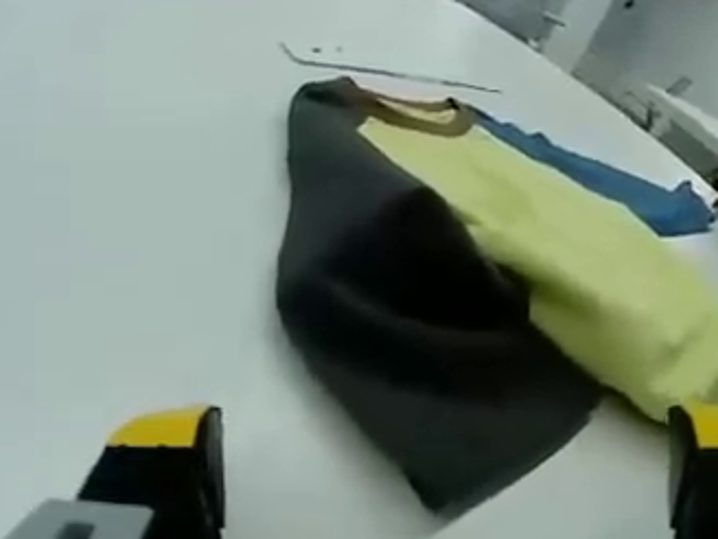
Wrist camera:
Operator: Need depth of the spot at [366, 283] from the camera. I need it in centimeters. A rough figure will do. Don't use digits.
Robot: eighteen centimetres
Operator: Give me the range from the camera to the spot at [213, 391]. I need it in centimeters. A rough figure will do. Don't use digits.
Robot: fifteen centimetres
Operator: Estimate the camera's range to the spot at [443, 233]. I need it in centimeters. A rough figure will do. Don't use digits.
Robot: nineteen centimetres
